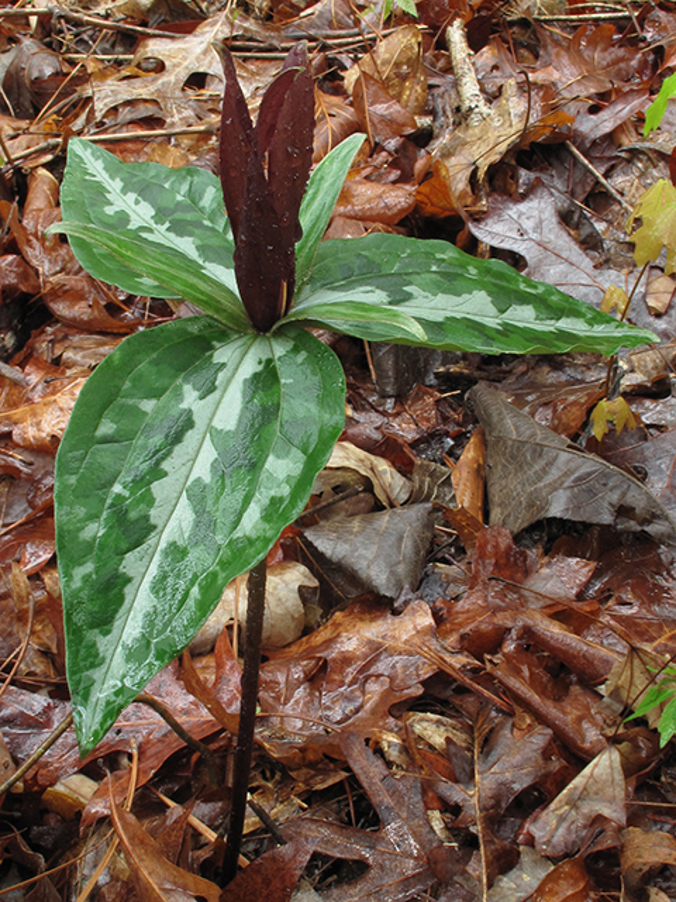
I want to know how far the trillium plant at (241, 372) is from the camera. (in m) 0.236 m
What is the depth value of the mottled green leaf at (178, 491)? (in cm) 21.6 cm
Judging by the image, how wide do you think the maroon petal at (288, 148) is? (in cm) 1.3 cm
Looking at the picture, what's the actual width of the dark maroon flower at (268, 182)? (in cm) 2.1 cm
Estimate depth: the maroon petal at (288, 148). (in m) 0.225 m
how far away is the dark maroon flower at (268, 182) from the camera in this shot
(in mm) 230 mm
